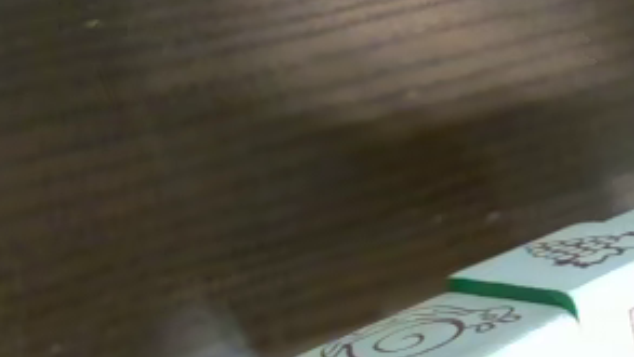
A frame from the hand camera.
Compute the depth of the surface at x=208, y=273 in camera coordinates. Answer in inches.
5 in
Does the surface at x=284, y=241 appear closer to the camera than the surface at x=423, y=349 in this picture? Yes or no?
no
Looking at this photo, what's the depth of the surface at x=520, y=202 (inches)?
6 in
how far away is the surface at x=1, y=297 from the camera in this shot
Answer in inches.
5 in
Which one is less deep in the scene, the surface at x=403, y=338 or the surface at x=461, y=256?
the surface at x=403, y=338
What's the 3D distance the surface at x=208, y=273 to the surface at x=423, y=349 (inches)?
2 in
